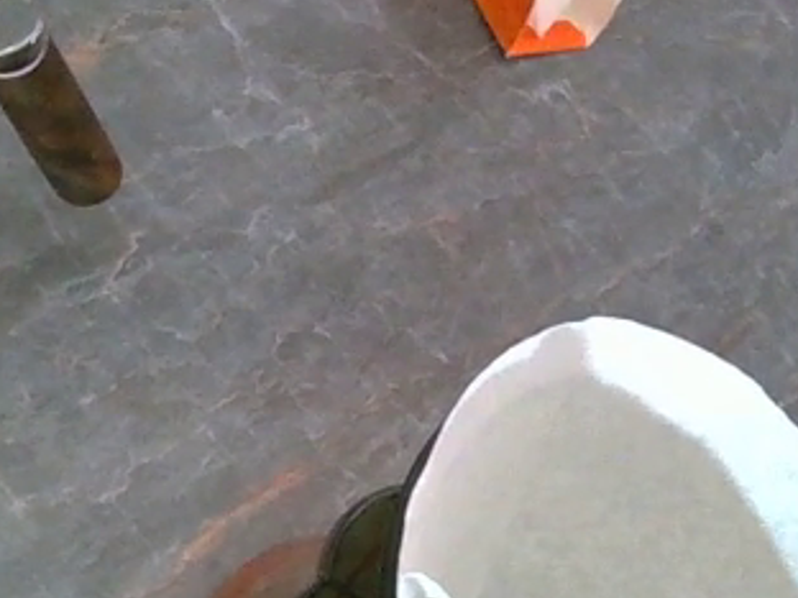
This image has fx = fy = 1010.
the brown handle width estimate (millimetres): 20
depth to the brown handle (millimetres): 261
